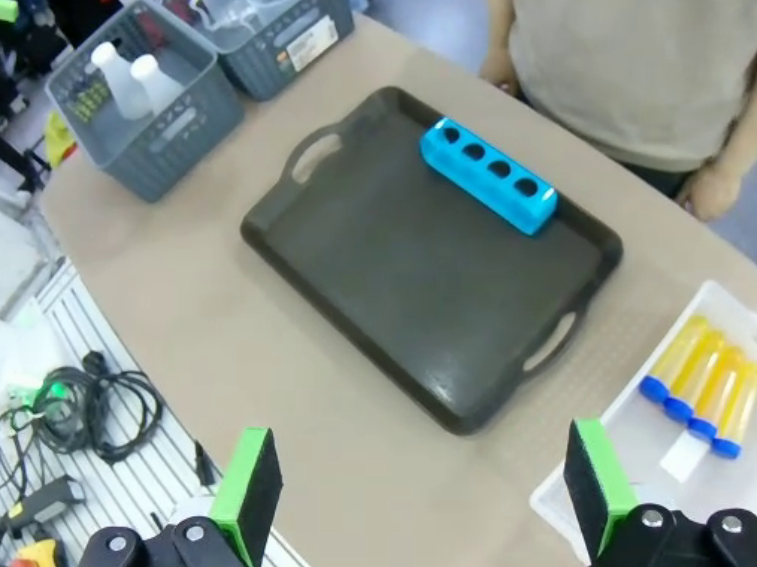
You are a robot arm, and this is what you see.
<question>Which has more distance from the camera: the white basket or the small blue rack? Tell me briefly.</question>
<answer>Looks like the small blue rack.</answer>
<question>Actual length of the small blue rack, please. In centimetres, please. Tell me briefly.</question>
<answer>17.3 cm or so.</answer>
